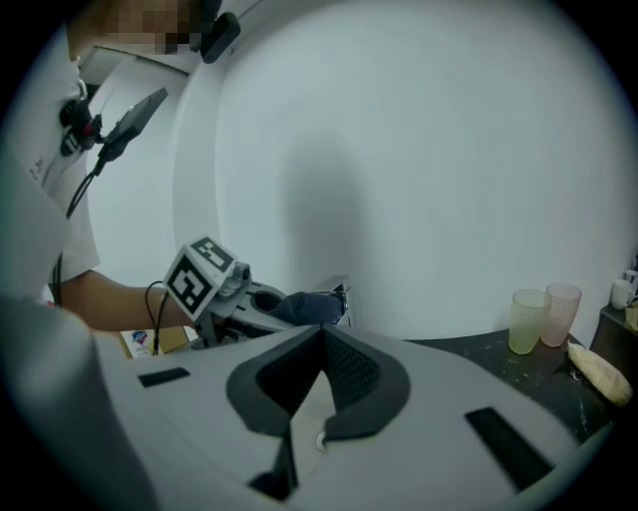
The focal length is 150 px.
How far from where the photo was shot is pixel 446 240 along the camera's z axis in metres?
0.257

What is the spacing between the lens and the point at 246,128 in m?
0.477

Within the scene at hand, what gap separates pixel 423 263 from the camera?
285mm

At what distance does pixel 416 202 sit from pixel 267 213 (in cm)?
41.7

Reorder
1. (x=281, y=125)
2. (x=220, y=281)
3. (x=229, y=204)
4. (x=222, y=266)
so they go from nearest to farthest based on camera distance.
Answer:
(x=220, y=281), (x=222, y=266), (x=281, y=125), (x=229, y=204)

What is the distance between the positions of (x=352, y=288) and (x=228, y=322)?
284 millimetres

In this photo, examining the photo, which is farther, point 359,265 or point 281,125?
point 281,125

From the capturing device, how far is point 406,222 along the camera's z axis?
29.2cm

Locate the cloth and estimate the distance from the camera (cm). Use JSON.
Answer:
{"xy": [308, 308], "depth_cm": 18.4}

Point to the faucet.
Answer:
(339, 295)

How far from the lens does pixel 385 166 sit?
0.293m

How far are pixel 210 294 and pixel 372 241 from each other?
312mm

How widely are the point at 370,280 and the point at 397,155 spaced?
0.966ft

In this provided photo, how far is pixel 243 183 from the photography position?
1.662 ft

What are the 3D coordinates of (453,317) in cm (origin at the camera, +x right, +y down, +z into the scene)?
(30.0, 14.6, 25.9)

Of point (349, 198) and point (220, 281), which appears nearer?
point (220, 281)

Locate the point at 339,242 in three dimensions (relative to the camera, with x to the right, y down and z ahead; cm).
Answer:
(4.7, -2.7, 36.6)

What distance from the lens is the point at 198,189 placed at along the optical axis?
1.766 feet

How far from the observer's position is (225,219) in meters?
0.585
